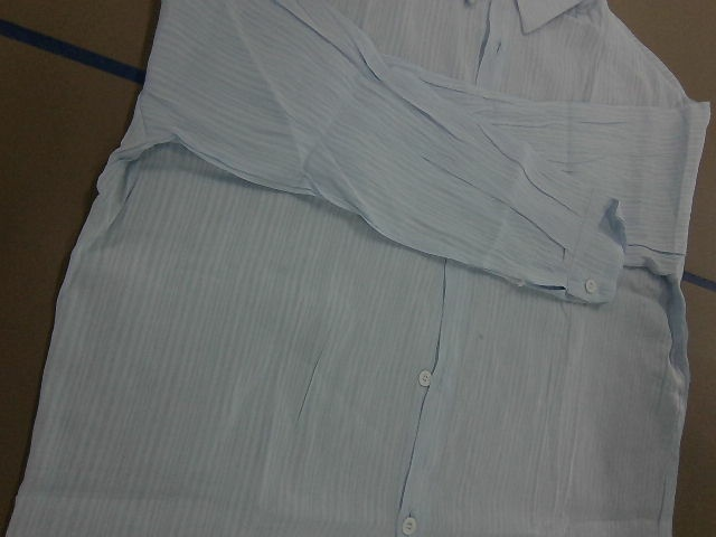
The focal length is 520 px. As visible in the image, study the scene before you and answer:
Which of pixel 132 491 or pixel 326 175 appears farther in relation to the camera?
pixel 326 175

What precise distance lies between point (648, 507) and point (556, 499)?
0.375 ft

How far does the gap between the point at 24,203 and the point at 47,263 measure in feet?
0.130

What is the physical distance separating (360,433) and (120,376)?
17.3 cm

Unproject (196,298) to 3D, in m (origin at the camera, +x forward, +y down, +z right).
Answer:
(0.353, 0.018, -0.110)

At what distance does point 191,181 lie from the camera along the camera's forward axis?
0.358m

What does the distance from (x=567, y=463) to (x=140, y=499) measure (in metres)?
0.350

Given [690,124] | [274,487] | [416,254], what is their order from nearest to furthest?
[274,487] < [416,254] < [690,124]

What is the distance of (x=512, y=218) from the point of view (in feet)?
1.502

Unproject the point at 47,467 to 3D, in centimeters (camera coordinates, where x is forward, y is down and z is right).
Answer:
(30.9, 11.7, -18.6)

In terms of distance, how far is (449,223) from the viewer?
43.3 centimetres

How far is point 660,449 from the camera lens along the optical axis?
19.90 inches

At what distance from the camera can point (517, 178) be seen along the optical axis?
1.521ft

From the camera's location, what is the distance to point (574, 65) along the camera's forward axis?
1.666 ft

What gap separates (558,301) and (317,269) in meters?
0.231

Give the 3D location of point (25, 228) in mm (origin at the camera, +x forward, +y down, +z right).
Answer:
(318, -26, -204)

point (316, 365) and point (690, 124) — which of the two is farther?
point (690, 124)

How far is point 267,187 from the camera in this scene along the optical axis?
1.240ft

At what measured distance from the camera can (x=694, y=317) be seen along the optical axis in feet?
1.785

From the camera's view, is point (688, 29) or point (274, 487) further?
point (688, 29)

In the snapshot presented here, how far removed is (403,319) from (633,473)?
283 millimetres

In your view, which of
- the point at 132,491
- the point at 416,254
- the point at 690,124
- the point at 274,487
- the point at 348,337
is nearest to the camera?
the point at 132,491

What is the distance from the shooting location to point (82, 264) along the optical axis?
32.6cm
